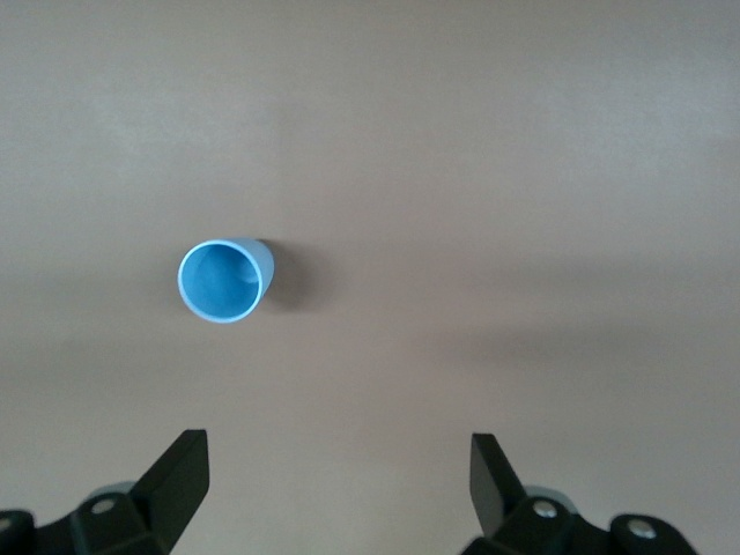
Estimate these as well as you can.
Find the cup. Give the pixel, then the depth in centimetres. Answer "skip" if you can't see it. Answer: (228, 280), 51 cm
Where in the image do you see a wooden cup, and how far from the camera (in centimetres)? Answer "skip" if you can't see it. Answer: skip
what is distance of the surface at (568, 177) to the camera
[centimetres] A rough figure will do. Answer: 49
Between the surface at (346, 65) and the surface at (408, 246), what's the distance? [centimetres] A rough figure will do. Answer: 20
